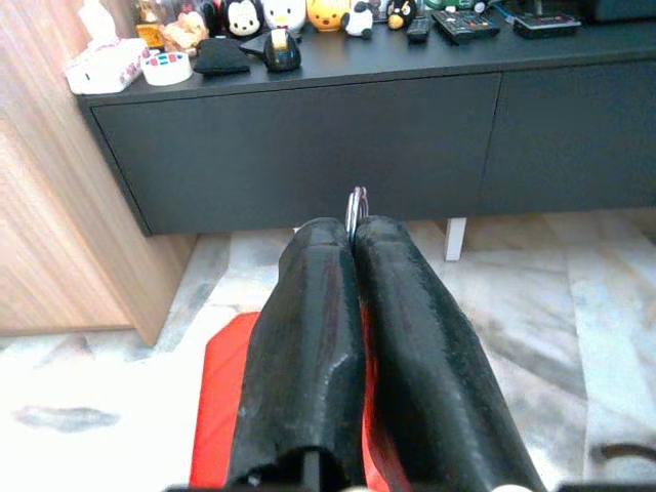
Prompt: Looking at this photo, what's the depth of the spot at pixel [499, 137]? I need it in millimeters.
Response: 809 millimeters or so.

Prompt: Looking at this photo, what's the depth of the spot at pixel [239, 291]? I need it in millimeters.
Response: 1132 millimeters or so.

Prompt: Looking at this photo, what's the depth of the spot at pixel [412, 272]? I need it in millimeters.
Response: 68 millimeters or so.

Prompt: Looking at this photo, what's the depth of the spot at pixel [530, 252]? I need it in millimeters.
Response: 1121 millimeters or so.

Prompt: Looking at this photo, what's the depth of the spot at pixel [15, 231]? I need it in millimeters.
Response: 767 millimeters or so.

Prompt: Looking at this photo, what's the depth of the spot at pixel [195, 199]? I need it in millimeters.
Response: 918 millimeters or so.

